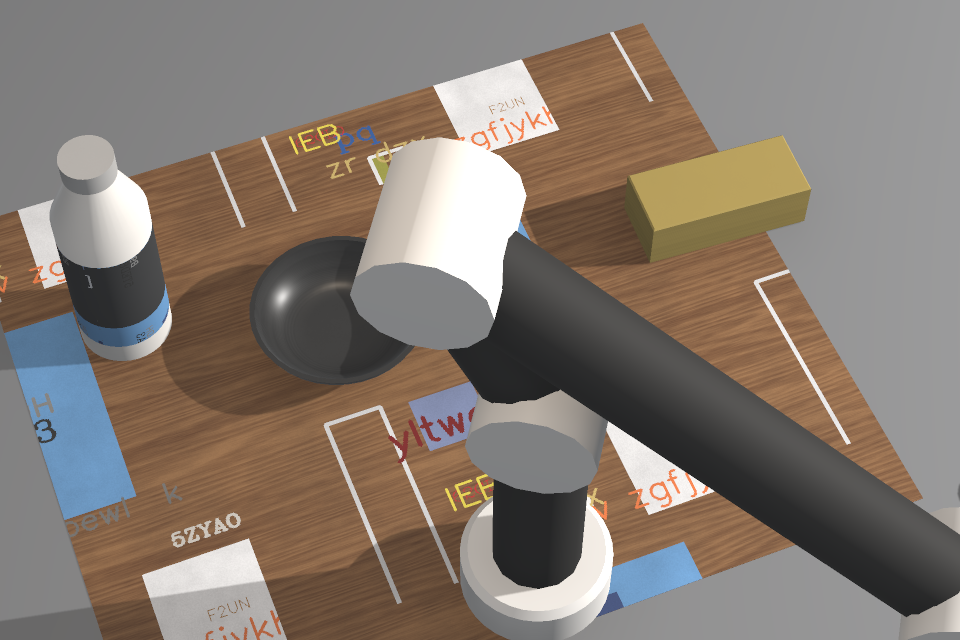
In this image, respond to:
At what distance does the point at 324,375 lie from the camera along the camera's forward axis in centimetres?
118.4

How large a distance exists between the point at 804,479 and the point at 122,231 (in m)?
0.400

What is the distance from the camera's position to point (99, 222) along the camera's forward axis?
43.37 inches

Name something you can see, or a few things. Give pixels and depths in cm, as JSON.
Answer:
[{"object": "block", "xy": [716, 198], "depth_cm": 122.6}]

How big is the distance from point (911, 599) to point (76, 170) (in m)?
0.476

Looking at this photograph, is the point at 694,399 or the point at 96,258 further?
the point at 96,258

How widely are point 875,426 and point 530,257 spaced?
0.369 m

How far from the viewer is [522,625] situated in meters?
1.079

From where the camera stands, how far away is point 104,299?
114.8 cm

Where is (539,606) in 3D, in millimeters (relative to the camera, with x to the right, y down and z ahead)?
(31, 149, 1074)

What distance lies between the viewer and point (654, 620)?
1.109 metres

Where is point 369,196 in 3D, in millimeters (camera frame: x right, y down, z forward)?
(-68, -76, 1268)

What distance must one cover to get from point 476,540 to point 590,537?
60 mm

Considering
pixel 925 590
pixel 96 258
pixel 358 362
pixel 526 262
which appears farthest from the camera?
pixel 358 362

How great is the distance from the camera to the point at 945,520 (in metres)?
0.989

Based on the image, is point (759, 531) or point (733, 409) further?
point (759, 531)

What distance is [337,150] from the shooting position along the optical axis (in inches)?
50.71

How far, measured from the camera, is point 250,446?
1168 millimetres
